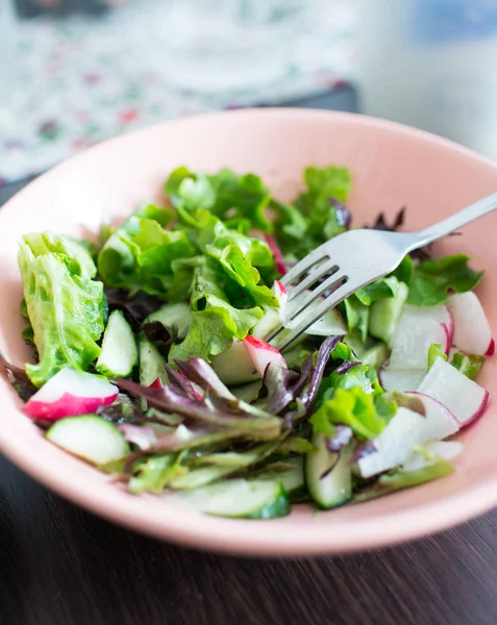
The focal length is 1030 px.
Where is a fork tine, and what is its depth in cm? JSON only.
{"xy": [313, 316], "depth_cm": 46.4}
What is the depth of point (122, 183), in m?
0.541
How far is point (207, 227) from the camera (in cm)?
51.1
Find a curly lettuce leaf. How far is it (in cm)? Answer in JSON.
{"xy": [60, 305], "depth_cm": 44.6}
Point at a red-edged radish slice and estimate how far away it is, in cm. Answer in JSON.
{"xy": [408, 435], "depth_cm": 41.2}
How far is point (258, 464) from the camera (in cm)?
41.1
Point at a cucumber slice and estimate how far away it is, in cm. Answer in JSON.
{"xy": [242, 499], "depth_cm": 38.7}
